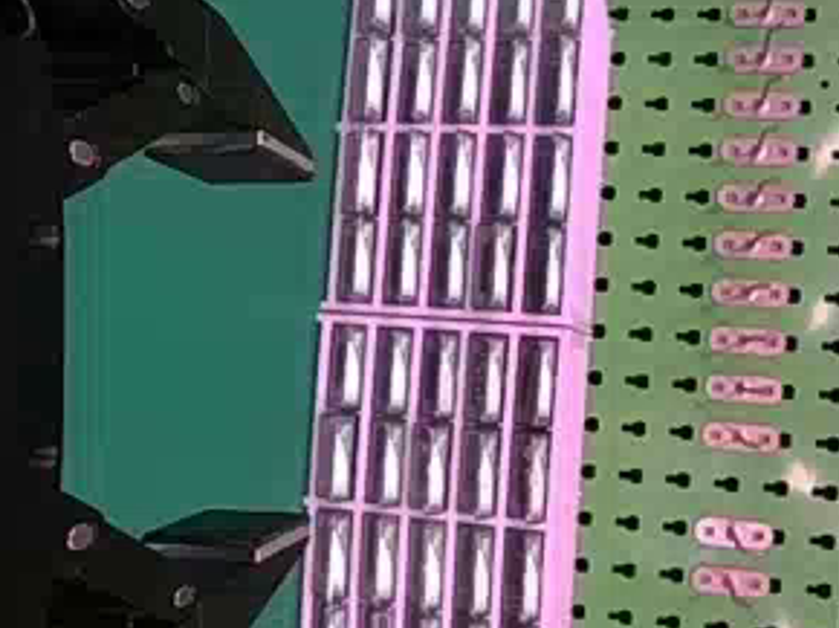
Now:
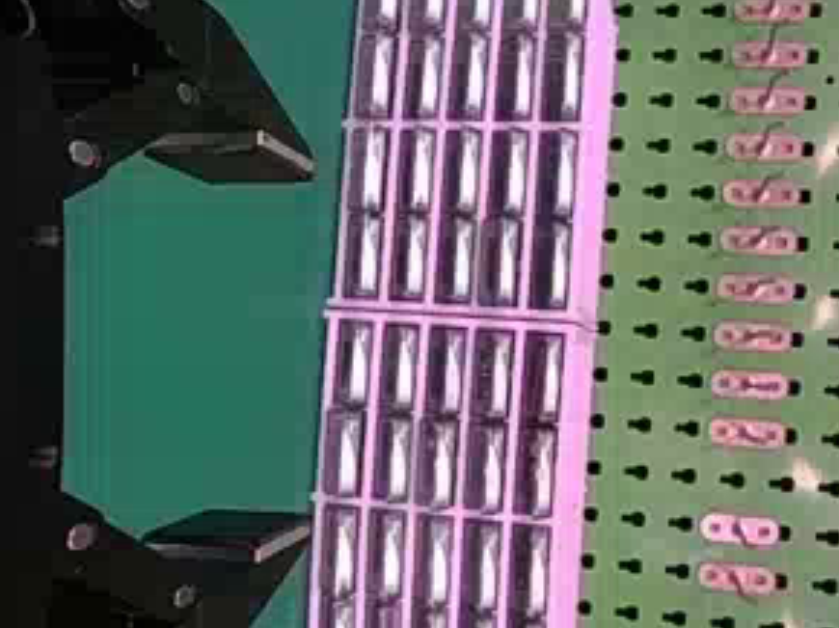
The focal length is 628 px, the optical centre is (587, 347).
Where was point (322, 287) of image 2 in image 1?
[316, 291]
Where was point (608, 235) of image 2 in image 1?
[603, 238]
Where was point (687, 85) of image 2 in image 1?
[682, 88]
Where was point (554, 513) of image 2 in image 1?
[547, 518]
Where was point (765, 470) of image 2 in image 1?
[759, 474]
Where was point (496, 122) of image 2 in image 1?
[490, 126]
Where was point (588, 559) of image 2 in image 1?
[582, 563]
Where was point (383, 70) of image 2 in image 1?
[377, 74]
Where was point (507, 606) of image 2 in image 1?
[501, 610]
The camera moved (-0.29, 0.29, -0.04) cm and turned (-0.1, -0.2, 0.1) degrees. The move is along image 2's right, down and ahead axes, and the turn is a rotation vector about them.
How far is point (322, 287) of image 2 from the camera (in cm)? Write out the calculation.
Match in image 1: (316, 291)
Lens distortion: small
Corrected for the turn = (316, 291) rotated by (0.1, 0.2, -0.1) degrees = (318, 290)
Disparity in x = 318 - 322 = -4 px, too small to triangulate
Depth by eye ≈ 53.9 cm
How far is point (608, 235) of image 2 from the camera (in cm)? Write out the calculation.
Match in image 1: (603, 238)
Lens distortion: small
Corrected for the turn = (603, 238) rotated by (0.1, 0.2, -0.1) degrees = (605, 237)
Disparity in x = 605 - 608 = -3 px, too small to triangulate
Depth by eye ≈ 67.7 cm
